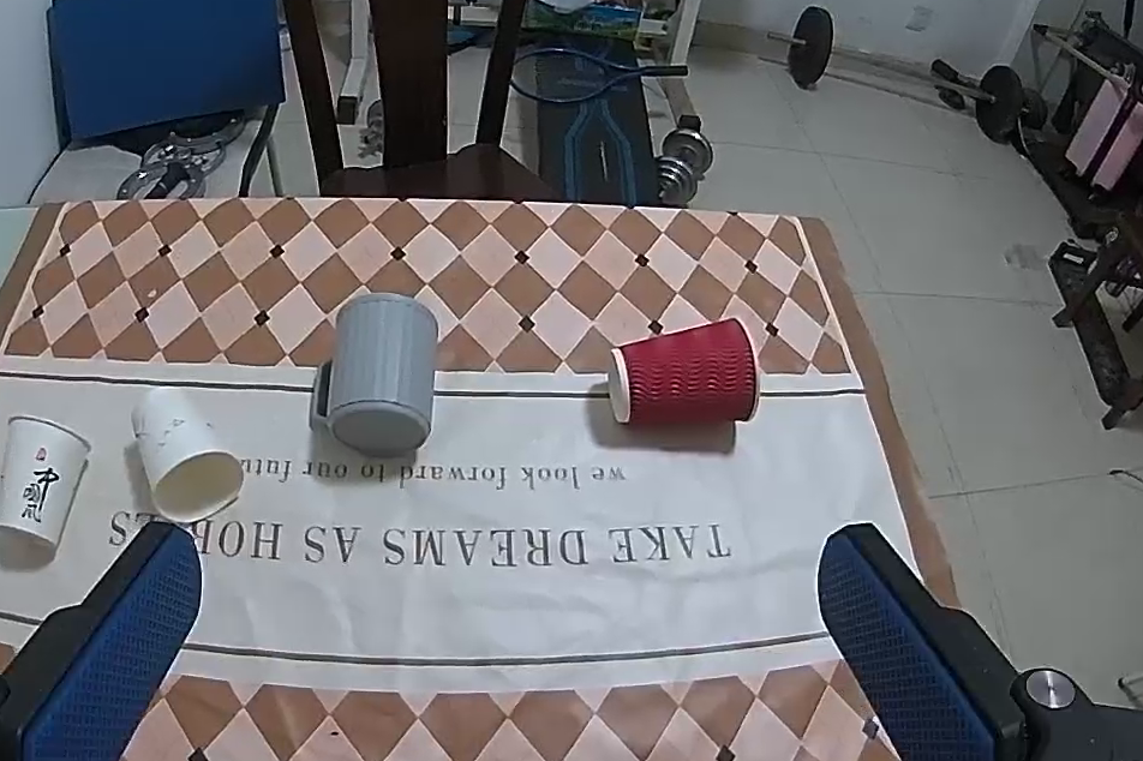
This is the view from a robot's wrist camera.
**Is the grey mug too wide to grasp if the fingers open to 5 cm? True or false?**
true

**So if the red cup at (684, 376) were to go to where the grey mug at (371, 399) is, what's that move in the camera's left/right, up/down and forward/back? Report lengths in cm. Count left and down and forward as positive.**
(24.0, 1.2, -5.1)

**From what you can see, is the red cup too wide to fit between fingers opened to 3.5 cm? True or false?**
true

